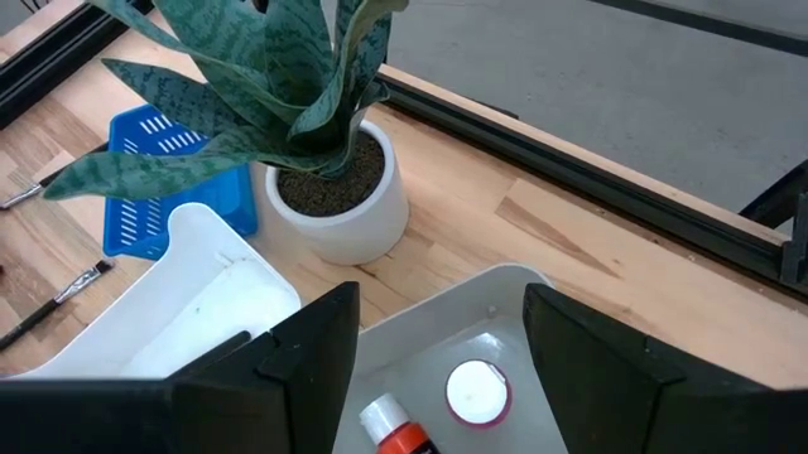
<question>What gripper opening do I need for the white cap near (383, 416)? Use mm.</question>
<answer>Somewhere near 26 mm.</answer>
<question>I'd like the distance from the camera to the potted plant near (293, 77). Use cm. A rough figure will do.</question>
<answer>About 22 cm from the camera.</answer>
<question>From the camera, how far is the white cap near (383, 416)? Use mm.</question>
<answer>Approximately 253 mm.</answer>
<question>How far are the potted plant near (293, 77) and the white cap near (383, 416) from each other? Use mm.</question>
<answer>It comes to 207 mm.</answer>
